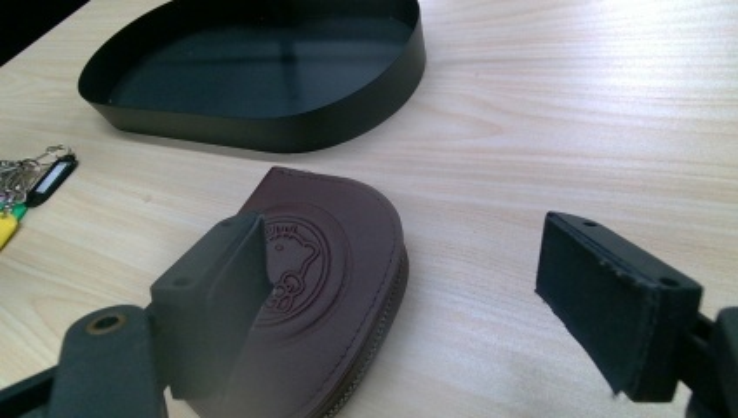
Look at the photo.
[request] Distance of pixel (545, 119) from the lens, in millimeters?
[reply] 202 mm
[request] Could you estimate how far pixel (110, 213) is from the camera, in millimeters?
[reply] 246 mm
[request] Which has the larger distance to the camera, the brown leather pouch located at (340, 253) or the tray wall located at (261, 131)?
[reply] The tray wall
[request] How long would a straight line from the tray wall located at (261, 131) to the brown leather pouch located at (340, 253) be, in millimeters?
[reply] 109 mm
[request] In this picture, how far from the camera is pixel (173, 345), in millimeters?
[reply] 66 mm
